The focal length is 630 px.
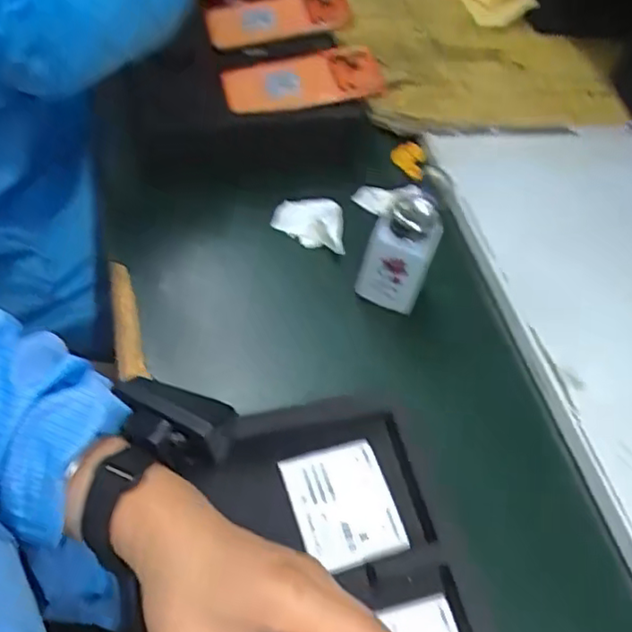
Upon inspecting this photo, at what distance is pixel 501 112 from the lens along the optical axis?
2.542 feet

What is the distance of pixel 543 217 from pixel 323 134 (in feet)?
0.843

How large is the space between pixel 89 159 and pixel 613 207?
1.865ft

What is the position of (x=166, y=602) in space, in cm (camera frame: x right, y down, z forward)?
(-6.9, 13.3, 29.1)

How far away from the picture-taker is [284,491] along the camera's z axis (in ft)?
1.519

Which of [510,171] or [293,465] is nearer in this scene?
[293,465]

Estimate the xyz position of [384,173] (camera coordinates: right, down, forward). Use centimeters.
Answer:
(7.0, -14.7, 64.8)

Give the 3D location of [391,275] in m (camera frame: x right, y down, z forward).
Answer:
(0.065, -0.035, 0.544)

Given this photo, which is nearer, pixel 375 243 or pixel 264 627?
pixel 264 627

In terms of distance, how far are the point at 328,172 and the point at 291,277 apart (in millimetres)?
114

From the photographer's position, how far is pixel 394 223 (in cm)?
51.5

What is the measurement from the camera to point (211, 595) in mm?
283

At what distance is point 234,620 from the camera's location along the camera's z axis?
0.900 feet

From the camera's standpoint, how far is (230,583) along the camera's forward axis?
11.16 inches

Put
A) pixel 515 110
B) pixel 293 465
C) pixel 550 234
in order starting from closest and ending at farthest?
1. pixel 293 465
2. pixel 550 234
3. pixel 515 110

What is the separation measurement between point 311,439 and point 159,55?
371 mm

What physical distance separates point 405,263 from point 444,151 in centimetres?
24.5

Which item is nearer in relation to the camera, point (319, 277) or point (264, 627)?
point (264, 627)

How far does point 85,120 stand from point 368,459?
48.3 cm

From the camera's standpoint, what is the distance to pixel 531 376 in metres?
0.523

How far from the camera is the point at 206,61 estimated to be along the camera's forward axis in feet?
2.046

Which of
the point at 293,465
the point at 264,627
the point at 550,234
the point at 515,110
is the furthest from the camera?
the point at 515,110

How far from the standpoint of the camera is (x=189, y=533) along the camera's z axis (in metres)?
0.309
